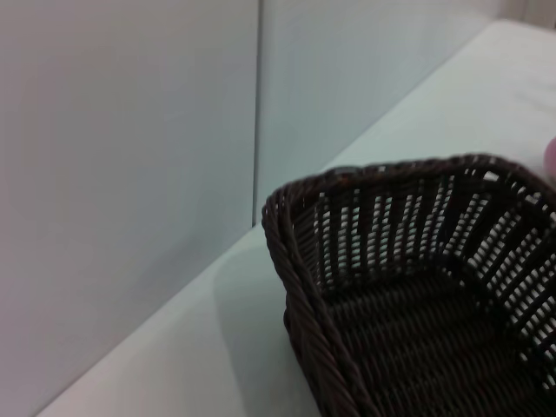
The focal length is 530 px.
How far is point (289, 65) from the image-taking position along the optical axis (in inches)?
18.16

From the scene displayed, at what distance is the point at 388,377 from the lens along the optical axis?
419 millimetres

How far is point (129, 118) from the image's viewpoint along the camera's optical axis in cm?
33.8

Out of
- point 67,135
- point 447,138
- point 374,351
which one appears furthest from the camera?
point 447,138

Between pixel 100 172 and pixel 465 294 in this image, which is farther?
pixel 465 294

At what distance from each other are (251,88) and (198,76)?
0.221ft

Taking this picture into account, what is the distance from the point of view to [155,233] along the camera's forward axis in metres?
0.406

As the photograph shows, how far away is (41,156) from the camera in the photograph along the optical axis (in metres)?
0.298

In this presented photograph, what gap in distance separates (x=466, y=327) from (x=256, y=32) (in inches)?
11.84

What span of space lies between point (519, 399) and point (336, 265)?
6.86 inches

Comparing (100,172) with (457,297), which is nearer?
(100,172)

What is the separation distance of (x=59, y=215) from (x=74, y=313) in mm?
84

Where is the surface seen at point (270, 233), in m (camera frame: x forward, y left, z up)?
(0.358, 0.001, -0.015)

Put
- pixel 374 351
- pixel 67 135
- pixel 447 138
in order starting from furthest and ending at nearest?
pixel 447 138, pixel 374 351, pixel 67 135

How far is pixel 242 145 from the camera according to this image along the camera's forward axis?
45.4cm

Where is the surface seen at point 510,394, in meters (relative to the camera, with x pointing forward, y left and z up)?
(0.414, -0.185, -0.143)

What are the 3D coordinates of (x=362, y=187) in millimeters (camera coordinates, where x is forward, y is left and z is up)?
(420, -72, 19)

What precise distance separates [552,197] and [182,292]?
313 mm

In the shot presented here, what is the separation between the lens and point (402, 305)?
47.1 cm

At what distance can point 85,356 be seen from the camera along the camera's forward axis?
40.3 cm

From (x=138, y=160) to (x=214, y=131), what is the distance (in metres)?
0.076

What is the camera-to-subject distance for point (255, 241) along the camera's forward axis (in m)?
0.525
